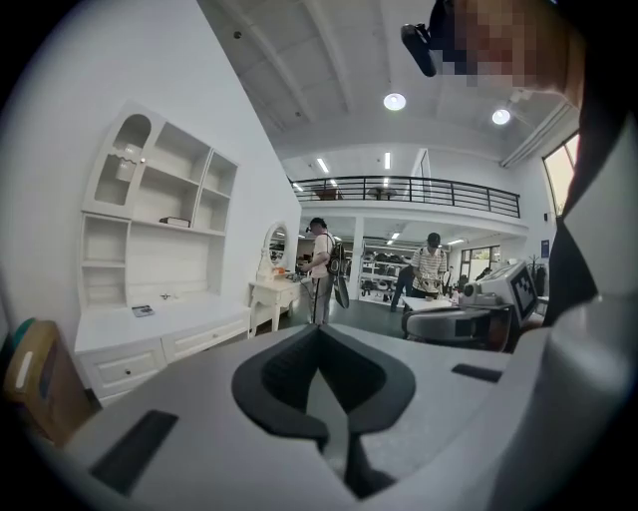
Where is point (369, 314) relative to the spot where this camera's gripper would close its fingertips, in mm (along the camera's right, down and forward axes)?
(1139, 1367, 3076)

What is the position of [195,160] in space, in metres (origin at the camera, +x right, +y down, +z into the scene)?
(-0.997, -0.750, 0.902)

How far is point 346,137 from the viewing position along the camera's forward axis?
4.406m

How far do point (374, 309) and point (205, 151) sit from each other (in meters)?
4.163

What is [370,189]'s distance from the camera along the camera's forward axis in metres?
4.576

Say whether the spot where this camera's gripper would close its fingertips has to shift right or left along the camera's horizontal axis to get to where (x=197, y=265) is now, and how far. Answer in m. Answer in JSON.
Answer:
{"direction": "left", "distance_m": 1.060}

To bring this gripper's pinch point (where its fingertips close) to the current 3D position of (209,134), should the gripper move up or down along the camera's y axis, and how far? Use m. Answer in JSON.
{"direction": "up", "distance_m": 1.118}

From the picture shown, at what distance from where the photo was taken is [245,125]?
4.312 feet

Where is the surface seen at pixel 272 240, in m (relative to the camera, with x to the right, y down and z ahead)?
(-0.671, -0.182, 2.122)

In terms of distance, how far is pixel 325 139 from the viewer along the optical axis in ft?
15.184

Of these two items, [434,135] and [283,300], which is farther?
[434,135]

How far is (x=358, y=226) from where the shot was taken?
4.398 metres

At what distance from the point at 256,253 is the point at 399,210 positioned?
4.079 meters

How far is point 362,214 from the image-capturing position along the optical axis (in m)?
4.386

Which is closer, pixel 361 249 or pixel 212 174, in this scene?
pixel 212 174

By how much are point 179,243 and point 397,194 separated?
16.923ft

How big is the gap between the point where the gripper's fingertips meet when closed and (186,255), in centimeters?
140.4

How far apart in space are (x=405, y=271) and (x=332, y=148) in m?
4.616

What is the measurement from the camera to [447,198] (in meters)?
3.785

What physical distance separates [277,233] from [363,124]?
4973 millimetres

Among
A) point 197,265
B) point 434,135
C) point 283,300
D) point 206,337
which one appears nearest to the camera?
point 206,337

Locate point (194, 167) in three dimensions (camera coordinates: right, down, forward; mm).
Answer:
(-980, -676, 893)

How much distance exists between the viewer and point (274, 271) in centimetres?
202.6

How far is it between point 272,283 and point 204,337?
116.1 cm

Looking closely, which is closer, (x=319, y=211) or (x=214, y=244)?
(x=214, y=244)

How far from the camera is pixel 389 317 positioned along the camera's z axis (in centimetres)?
305.5

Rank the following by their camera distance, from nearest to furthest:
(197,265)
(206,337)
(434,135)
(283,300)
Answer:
(206,337), (197,265), (283,300), (434,135)
